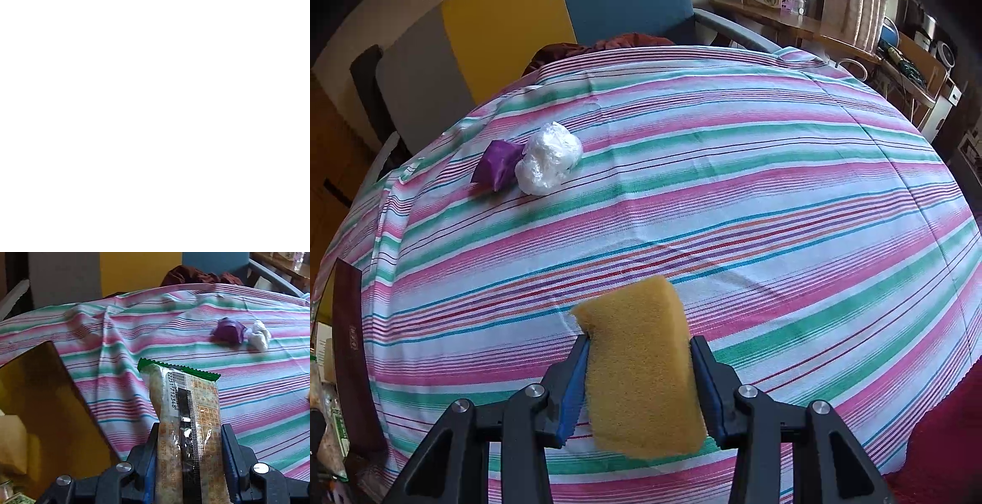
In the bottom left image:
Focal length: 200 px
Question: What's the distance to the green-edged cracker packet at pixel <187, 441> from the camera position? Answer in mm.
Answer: 99 mm

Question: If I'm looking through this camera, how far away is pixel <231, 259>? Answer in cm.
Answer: 83.3 cm

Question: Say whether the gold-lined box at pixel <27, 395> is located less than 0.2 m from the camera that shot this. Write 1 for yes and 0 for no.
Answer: 0

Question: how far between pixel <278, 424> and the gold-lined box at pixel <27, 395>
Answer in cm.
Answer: 36.1 cm

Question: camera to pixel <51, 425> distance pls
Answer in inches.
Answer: 9.2 in

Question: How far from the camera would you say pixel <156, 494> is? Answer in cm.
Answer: 8.3 cm

